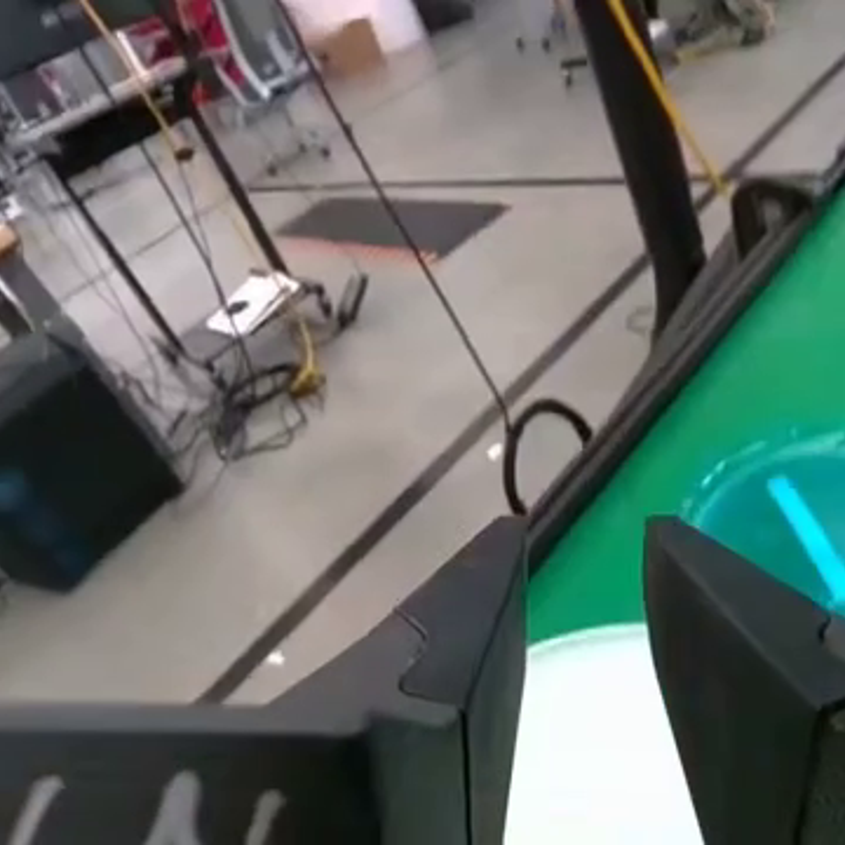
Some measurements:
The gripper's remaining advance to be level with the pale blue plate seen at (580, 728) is 18.0 centimetres.
